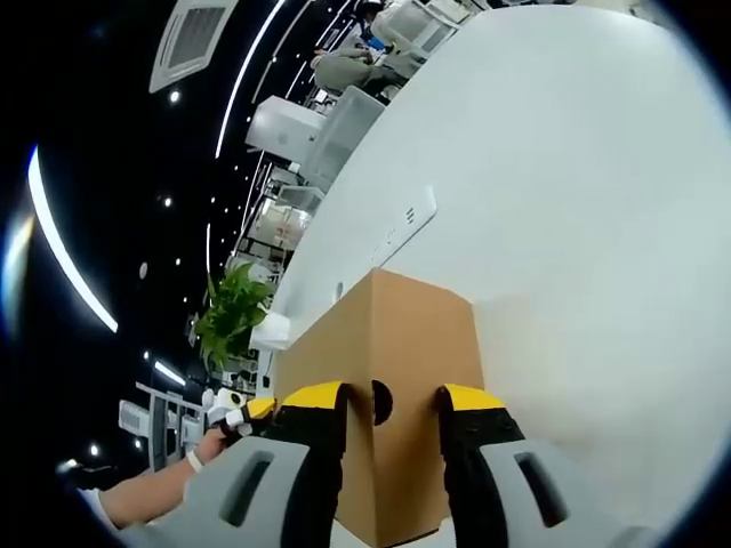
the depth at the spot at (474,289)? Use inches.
around 7.4 in

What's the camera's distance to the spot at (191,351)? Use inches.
around 162.3 in

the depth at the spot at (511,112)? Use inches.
around 7.4 in

